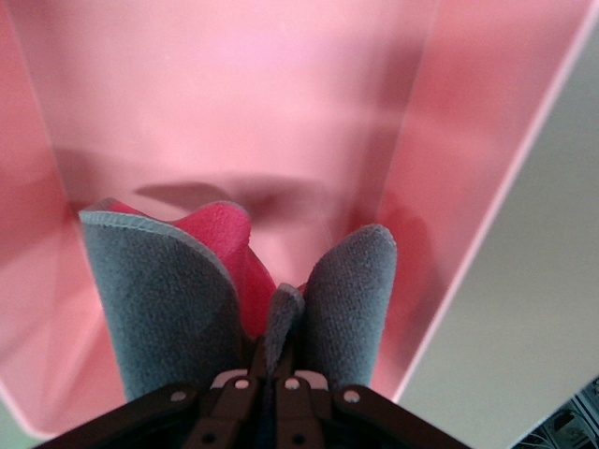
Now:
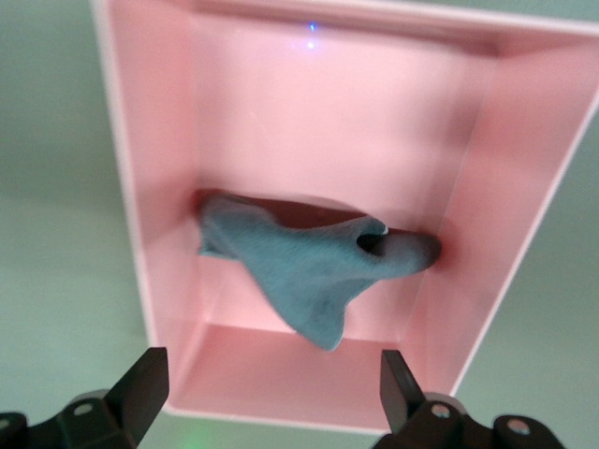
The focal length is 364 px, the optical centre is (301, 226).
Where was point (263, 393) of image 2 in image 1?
hidden
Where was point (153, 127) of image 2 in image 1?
out of view
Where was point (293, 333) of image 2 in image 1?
hidden
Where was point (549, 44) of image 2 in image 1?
out of view
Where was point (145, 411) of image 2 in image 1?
on the gripper
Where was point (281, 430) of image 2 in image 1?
hidden
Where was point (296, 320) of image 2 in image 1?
hidden
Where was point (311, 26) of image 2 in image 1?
out of view
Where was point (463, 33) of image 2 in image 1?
out of view
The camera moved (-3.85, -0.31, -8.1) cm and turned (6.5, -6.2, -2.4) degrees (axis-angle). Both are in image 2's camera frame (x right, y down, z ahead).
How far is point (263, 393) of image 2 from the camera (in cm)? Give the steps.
In image 1: hidden, so can't triangulate
Depth ≈ 33.7 cm
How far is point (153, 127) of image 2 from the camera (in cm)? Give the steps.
In image 1: out of view, so can't triangulate
Depth ≈ 22.4 cm
